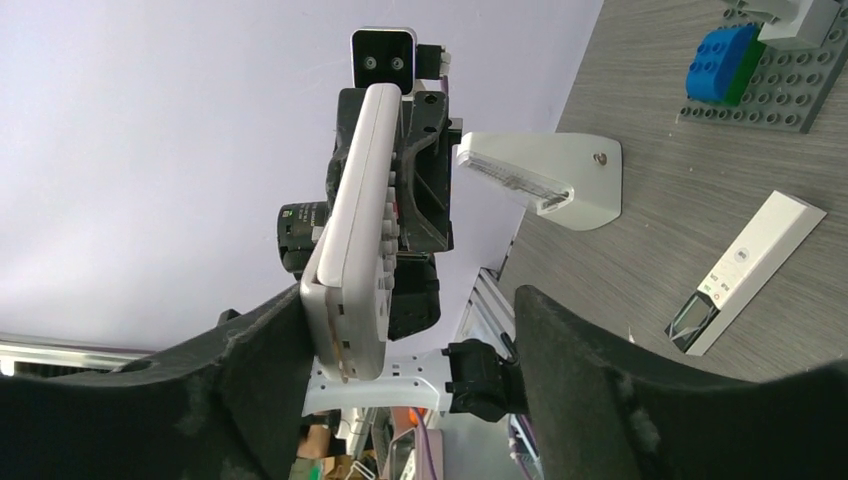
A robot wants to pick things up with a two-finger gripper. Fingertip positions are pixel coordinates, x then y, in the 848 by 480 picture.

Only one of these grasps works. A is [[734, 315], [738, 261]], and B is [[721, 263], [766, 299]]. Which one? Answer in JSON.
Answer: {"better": "B", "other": "too_narrow"}

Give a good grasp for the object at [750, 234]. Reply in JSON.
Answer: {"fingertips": [[722, 250], [752, 332]]}

